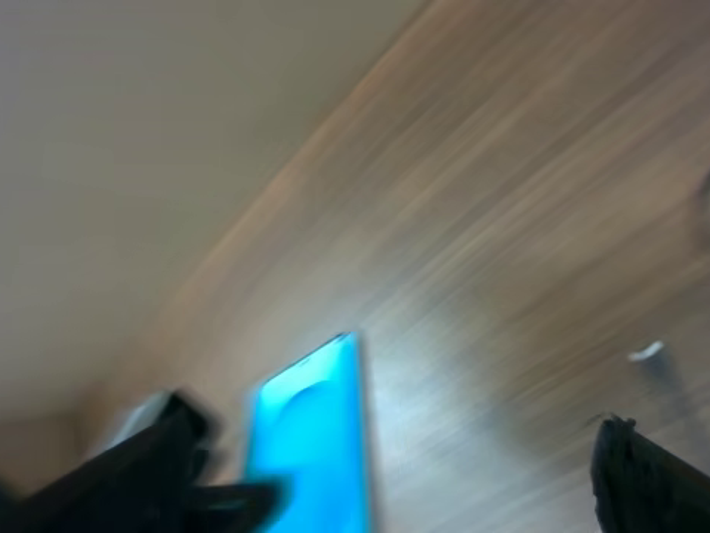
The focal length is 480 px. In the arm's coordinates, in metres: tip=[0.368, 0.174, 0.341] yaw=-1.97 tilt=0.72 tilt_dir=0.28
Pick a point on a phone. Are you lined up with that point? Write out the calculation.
Phone: at (312, 436)
Spot straight below the gripper: (599, 348)
Error right in the image ≈ -0.087 m
Error up in the image ≈ -0.026 m
Image right, in the arm's axes = (cos(yaw), sin(yaw)) = (cos(-1.97), sin(-1.97)) = (-0.389, -0.921)
Image up, in the arm's axes = (-sin(yaw), cos(yaw)) = (0.921, -0.389)
Move = error right × image right + error up × image up = -0.087 × (-0.389, -0.921) + (-0.026) × (0.921, -0.389) = (0.010, 0.090) m
Goal = tip + move = (0.368, 0.174) + (0.010, 0.090) = (0.378, 0.264) m
Distance to move = √(0.010² + 0.090²) = 0.091 m
Lined up (within 0.02 m)? 0.091 ≥ 0.02, so no
